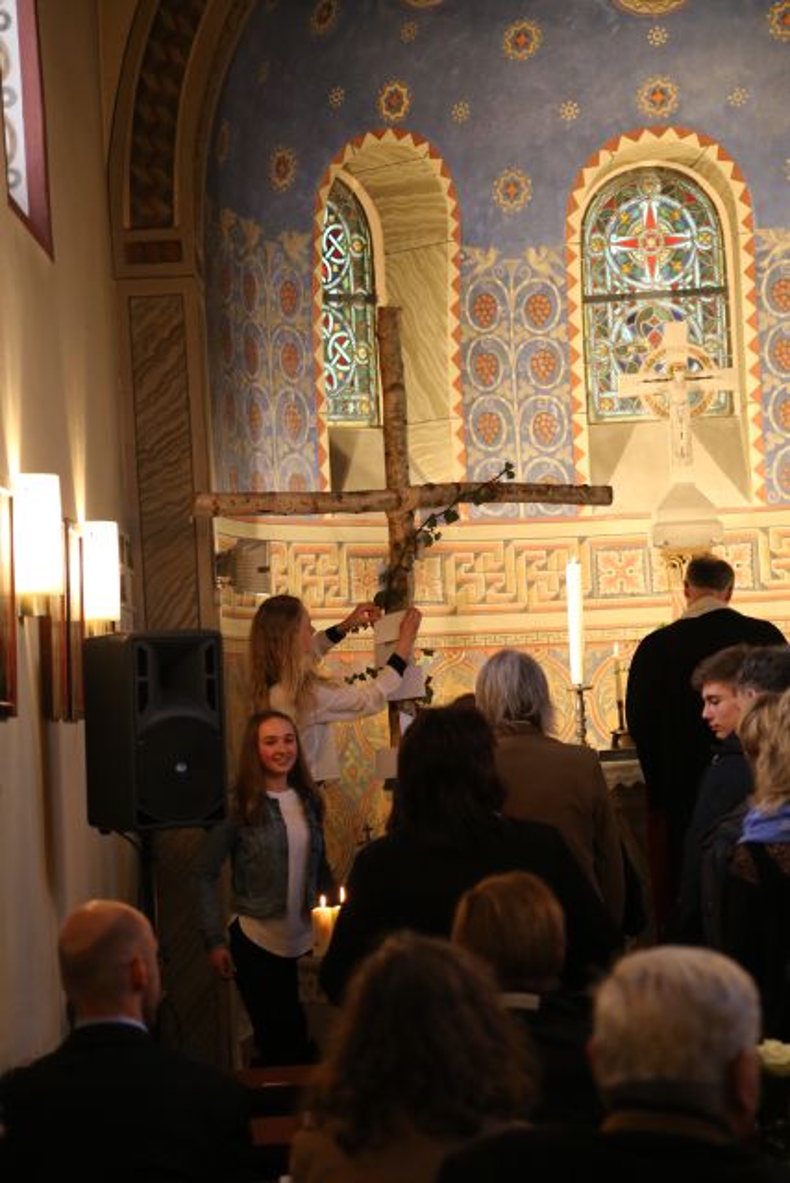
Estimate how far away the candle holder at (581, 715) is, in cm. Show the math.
Edges: (581, 684), (581, 746)
Real size ≈ 30.8 cm
Size in the image = 746 − 684 = 62 px
Focal length ≈ 2200 px
Depth = focal length × real size / size in the image = 2200 × 30.8 / 62 = 1092.9 cm
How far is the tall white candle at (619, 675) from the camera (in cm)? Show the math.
Edges: (616, 643), (620, 701)
Real size ≈ 31.3 cm
Size in the image = √((620 − 616)² + (701 − 643)²) = 58 px
Depth = focal length × real size / size in the image = 2200 × 31.3 / 58 = 1187.2 cm
